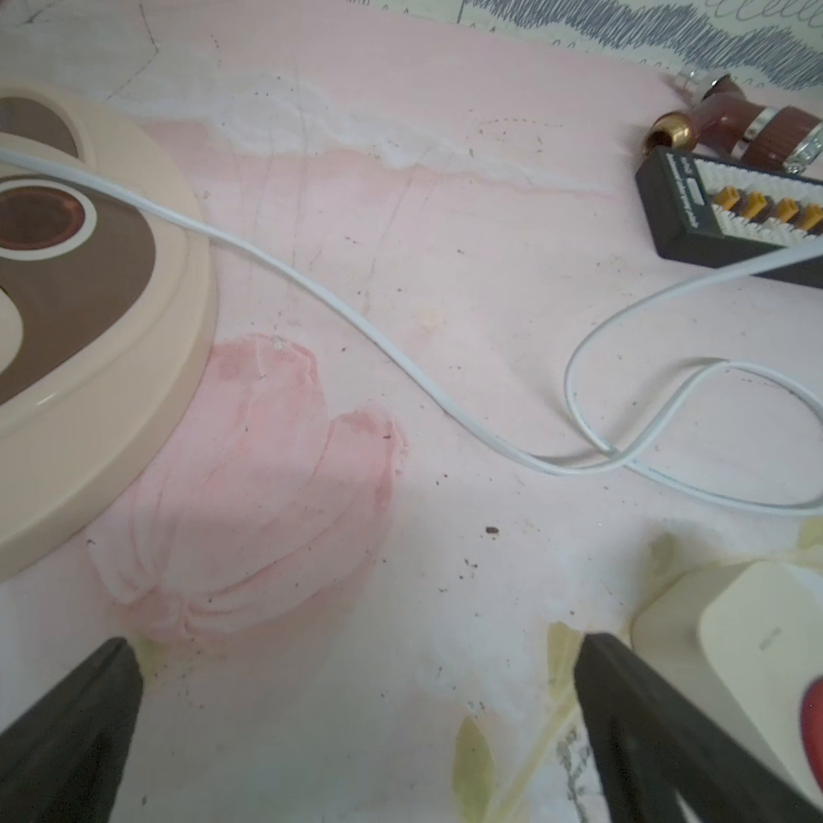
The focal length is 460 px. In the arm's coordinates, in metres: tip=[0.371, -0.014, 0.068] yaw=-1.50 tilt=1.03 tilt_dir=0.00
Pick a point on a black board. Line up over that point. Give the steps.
Black board: at (758, 211)
Spot straight below the gripper: (339, 677)
Gap right in the image ≈ 0.225 m
Gap up in the image ≈ 0.211 m
Image right, in the arm's axes = (cos(yaw), sin(yaw)) = (cos(-1.50), sin(-1.50)) = (0.071, -0.997)
Image up, in the arm's axes = (-sin(yaw), cos(yaw)) = (0.997, 0.071)
Move = gap right × image right + gap up × image up = 0.225 × (0.071, -0.997) + 0.211 × (0.997, 0.071) = (0.226, -0.209) m
New position = tip + move = (0.371, -0.014) + (0.226, -0.209) = (0.597, -0.223) m
Length of the move = √(0.226² + (-0.209)²) = 0.308 m
Lined up before moving (within 0.02 m)? 0.308 ≥ 0.02, so no
